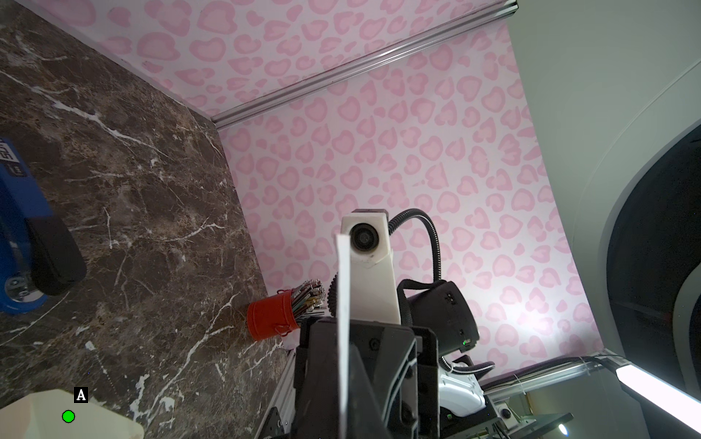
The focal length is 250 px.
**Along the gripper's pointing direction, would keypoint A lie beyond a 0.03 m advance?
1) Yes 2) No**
1

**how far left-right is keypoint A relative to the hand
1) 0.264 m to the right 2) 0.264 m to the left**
2

